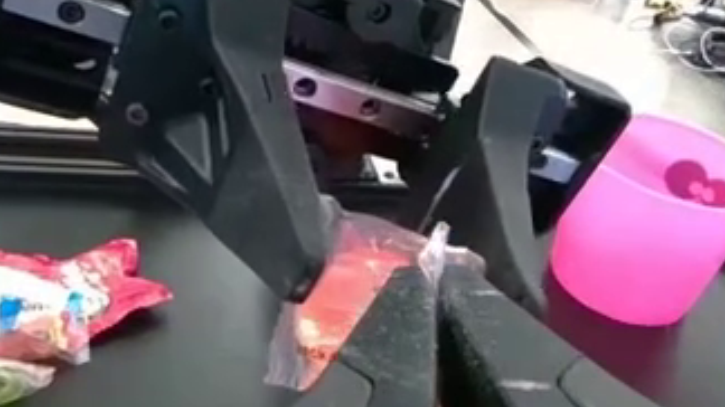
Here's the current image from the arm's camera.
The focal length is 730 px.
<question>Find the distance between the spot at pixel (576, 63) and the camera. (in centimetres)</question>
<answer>349.3</answer>
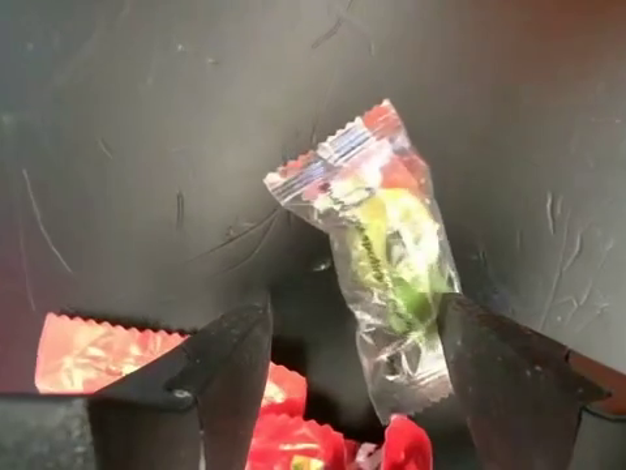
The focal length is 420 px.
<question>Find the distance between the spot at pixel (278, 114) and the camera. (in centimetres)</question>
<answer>11.6</answer>
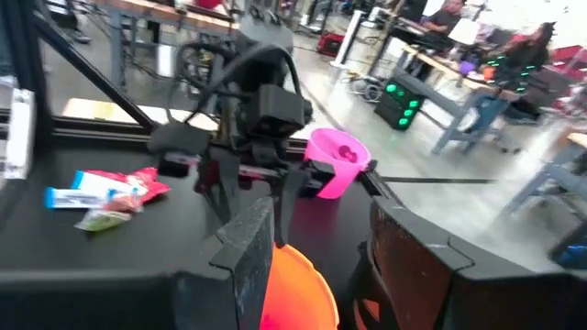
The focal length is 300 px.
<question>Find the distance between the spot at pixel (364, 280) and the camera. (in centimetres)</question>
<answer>40.5</answer>
